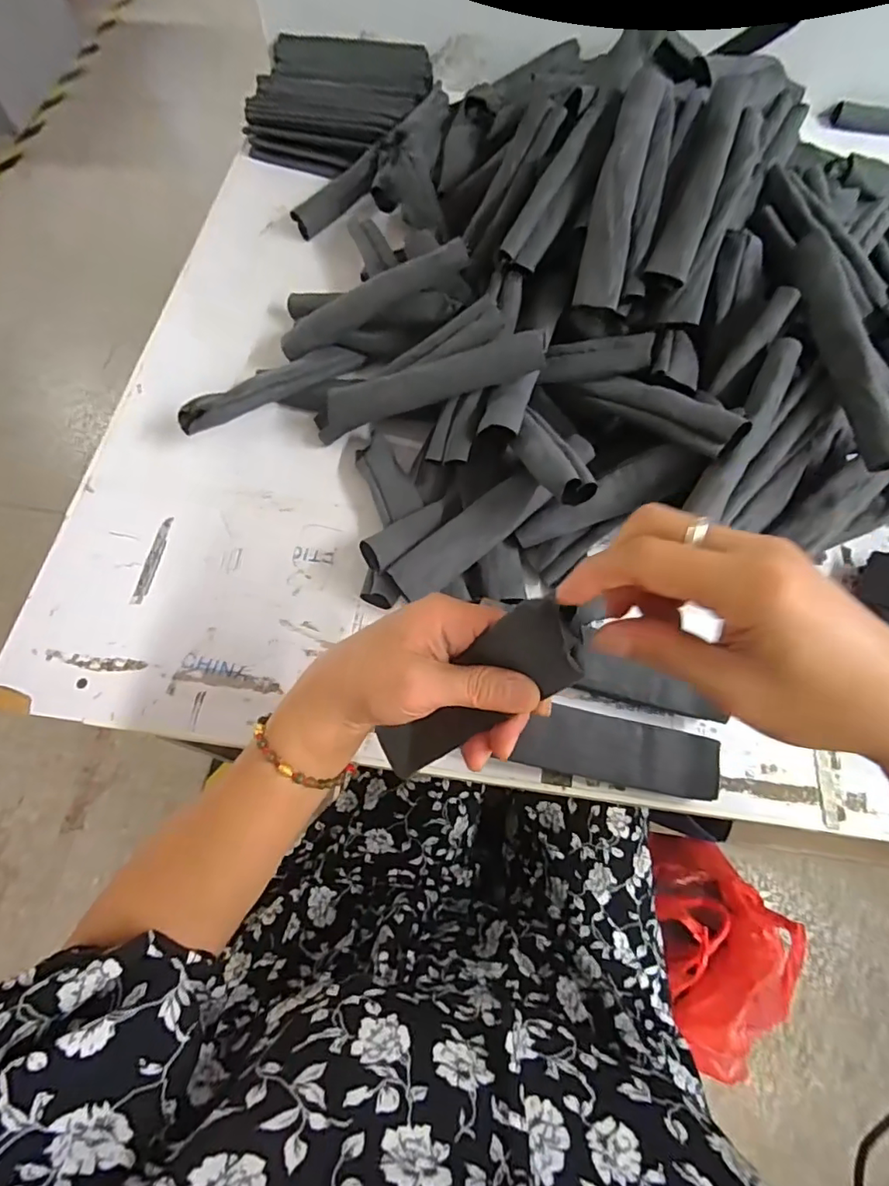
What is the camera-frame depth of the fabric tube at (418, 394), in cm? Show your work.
Edge pixels: (324, 419), (543, 344)
Real size across the view ~ 19.1 cm
Apparent size = sqrt((543 - 324)**2 + (419 - 344)**2) = 231 px
Focal length ~ 560 px
Depth = focal length * real size / apparent size = 560 * 19.1 / 231 = 46.3 cm
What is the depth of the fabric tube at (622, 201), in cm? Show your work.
Edge pixels: (647, 66), (593, 308)
Real size across the view ~ 19.8 cm
Apparent size = sqrt((647 - 593)**2 + (308 - 66)**2) = 248 px
Depth = focal length * real size / apparent size = 560 * 19.8 / 248 = 44.7 cm
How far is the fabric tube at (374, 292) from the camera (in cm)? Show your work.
Edge pixels: (281, 347), (466, 253)
Real size across the view ~ 18.7 cm
Apparent size = sqrt((466 - 281)**2 + (347 - 253)**2) = 208 px
Depth = focal length * real size / apparent size = 560 * 18.7 / 208 = 50.3 cm
